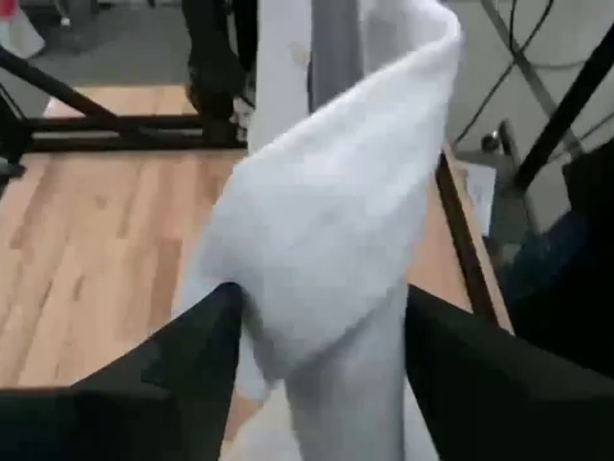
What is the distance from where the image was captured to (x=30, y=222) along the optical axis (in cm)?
61.6

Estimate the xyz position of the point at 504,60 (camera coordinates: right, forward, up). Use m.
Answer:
(1.023, 2.197, 0.881)

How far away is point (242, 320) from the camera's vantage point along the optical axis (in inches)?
4.05

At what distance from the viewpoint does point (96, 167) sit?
0.69 m

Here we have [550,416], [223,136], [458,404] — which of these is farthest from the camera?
[223,136]

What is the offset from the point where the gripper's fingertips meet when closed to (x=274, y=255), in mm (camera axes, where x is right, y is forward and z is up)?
(-11, -19, 13)

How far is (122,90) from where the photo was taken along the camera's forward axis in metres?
0.81

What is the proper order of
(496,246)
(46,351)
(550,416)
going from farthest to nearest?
(496,246), (46,351), (550,416)

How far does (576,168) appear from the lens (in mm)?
581

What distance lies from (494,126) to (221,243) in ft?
6.68

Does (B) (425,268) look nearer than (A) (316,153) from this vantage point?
No

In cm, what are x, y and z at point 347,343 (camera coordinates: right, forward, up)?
(0.9, 9.3, -2.5)

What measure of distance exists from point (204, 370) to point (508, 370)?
48 millimetres

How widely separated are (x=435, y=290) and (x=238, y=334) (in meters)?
0.53

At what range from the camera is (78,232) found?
60.8cm

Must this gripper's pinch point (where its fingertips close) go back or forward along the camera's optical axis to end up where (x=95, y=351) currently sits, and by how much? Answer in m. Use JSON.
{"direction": "forward", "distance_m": 0.390}

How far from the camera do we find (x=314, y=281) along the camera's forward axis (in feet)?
0.30

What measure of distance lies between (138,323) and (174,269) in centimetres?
8.9

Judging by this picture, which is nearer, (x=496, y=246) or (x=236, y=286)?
(x=236, y=286)

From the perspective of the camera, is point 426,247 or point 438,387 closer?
point 438,387

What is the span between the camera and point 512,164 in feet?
5.26

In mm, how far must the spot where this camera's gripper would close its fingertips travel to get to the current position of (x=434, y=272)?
515

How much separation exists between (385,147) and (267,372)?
0.06 metres

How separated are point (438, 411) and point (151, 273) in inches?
21.54

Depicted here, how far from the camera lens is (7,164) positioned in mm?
678

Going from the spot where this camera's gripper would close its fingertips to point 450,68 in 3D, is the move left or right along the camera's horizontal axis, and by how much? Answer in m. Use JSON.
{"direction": "right", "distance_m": 0.028}

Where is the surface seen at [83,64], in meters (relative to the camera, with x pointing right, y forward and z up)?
(-1.148, 2.036, 0.853)
